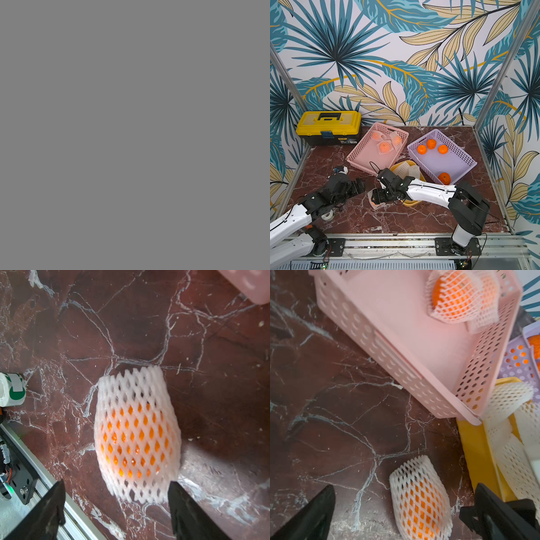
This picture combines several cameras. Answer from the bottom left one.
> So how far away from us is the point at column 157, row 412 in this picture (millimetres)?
117 millimetres
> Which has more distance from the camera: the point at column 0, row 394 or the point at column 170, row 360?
The point at column 0, row 394
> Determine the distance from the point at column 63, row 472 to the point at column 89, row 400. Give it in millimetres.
118 millimetres
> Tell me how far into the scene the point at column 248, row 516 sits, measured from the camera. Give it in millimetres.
134 millimetres
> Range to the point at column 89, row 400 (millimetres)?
185 millimetres
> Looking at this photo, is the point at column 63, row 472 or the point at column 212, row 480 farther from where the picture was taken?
The point at column 63, row 472
